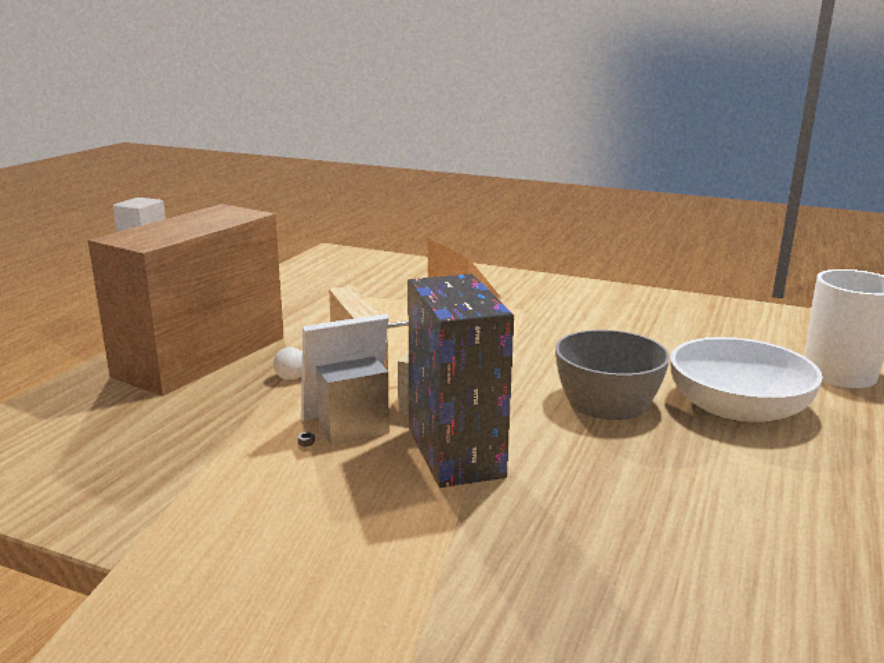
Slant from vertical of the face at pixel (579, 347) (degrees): 11
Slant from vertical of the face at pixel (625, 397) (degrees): 16
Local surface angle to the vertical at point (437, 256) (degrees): 0
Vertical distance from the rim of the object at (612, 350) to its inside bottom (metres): 0.050
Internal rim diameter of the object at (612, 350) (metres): 0.098
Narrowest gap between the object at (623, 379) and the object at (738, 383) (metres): 0.006
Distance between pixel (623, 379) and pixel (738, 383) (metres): 0.163
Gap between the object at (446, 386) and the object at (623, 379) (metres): 0.086
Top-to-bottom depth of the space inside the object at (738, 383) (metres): 0.039
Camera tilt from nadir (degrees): 68
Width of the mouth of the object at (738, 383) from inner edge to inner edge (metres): 0.124
